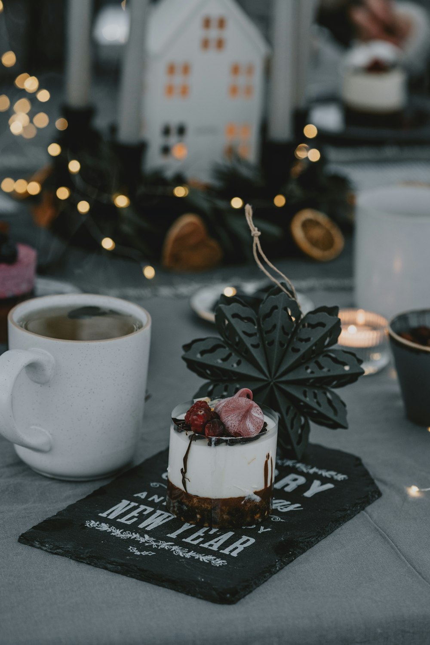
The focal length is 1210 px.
What's the span of the white plate seen at (216, 290) along its longest direction? In m, please. Number only.

0.101

0.1 metres of clearance, enough for the glass votive candle holder seen at (365, 337)? (Y/N)

Y

Give the 3D distance separating the glass votive candle holder seen at (365, 337) and the small round cake seen at (222, 462). In m, please. Number only.

0.272

What's the camera depth reading for the small round cake seen at (222, 462)? In m, please. Number only.

0.684

need width of the small round cake seen at (222, 462)
In m, please. Number only.

0.061

depth from camera for the black paper snowflake ornament seen at (277, 360)
In m, please. Number only.

0.766

Check which of the white plate seen at (216, 290) and the twine hanging loop is farther from the camera.

white plate

